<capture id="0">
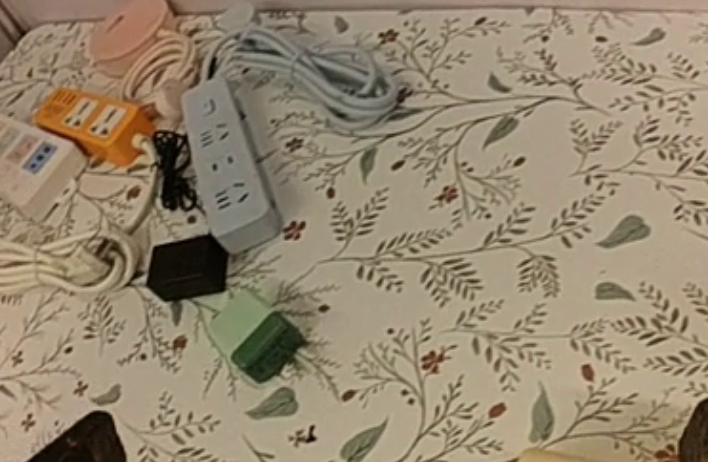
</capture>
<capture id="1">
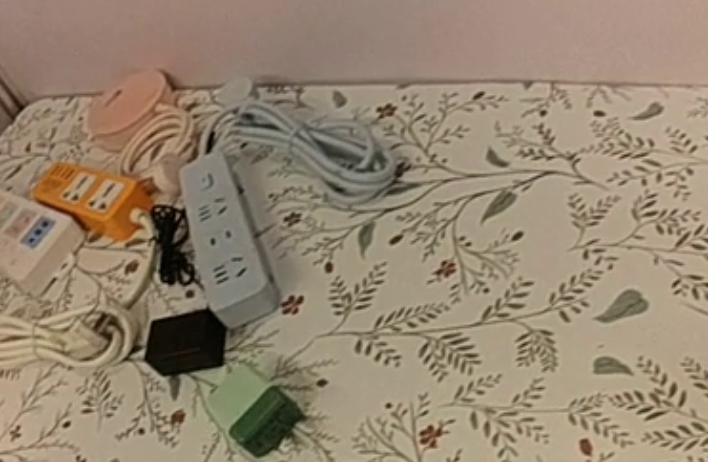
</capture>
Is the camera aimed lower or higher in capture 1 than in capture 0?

higher

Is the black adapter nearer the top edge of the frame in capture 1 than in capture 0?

no

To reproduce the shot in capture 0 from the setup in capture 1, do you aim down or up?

down

